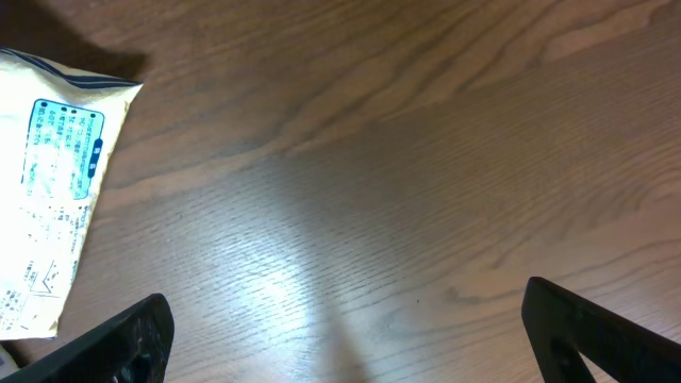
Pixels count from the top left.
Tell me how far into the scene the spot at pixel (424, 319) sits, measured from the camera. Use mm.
About 345 mm.
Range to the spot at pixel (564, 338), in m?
Roughly 0.079 m from the viewpoint.
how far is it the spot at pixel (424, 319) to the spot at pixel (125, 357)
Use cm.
roughly 31.5 cm
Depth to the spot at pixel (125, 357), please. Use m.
It's roughly 0.075 m from the lens.
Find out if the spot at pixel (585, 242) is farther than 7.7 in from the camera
Yes.
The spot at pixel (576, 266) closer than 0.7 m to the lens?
Yes.
